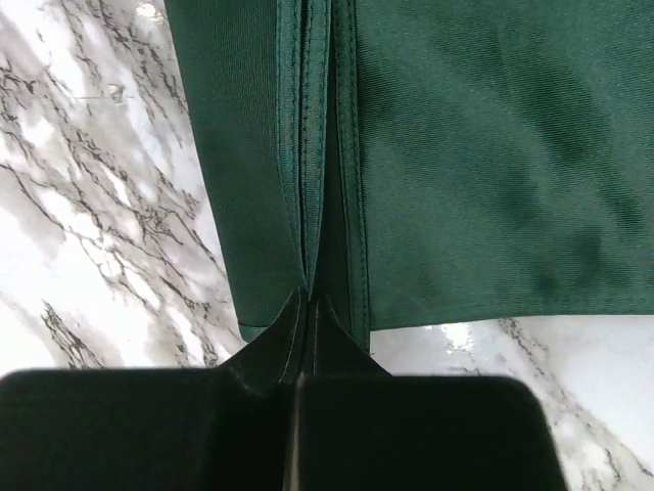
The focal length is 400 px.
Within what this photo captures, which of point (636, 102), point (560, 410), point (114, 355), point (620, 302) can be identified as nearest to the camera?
point (636, 102)

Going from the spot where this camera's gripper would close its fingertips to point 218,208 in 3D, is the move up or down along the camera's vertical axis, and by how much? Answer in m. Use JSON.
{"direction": "up", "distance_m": 0.036}

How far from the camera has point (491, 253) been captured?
15.0 centimetres

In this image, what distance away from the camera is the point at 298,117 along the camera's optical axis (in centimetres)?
13.5

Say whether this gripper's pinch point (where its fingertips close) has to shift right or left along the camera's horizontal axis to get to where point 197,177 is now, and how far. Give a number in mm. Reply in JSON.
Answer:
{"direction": "left", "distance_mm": 49}

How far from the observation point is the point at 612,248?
0.466 ft

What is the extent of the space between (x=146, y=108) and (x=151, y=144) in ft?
0.047

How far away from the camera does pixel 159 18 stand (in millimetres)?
152

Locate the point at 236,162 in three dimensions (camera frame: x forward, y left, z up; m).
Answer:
(0.151, 0.035, 0.033)

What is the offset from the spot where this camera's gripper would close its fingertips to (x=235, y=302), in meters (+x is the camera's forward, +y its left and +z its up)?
(0.022, 0.034, -0.003)

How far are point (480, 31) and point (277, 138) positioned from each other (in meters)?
0.076

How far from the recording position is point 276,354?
0.286 feet

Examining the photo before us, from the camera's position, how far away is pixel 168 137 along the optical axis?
6.54 inches

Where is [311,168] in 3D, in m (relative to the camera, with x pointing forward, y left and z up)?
(0.139, 0.006, 0.028)

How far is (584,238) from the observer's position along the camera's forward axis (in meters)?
0.143

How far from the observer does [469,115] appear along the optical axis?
0.137m

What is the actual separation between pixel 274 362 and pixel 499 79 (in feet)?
0.383

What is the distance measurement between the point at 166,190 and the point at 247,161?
49 mm

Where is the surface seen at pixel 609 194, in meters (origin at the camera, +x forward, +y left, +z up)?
(0.137, -0.097, 0.019)

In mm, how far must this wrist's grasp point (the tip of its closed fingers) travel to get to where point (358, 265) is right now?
22

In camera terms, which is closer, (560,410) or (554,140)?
(554,140)

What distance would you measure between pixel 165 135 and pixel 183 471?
161 millimetres

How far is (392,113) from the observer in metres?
0.141

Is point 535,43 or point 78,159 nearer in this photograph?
point 535,43

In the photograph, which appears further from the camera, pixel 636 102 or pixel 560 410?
pixel 560 410

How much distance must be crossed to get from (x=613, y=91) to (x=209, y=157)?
142 millimetres

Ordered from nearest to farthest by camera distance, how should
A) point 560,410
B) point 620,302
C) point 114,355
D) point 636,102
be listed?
point 636,102, point 620,302, point 560,410, point 114,355
